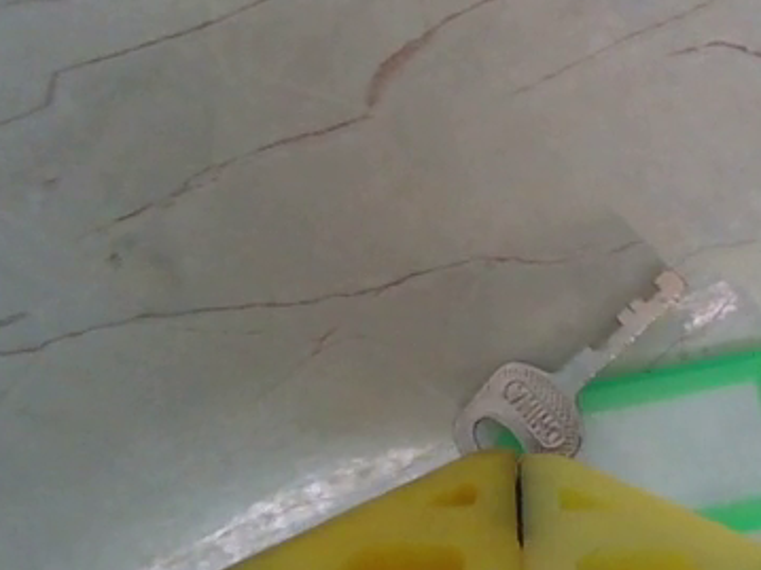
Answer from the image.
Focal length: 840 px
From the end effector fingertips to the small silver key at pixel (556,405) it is 1.6 cm.
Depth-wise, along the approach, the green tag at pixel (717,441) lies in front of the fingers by 2.0 cm.
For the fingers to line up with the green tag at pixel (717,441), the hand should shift 2.8 cm right.
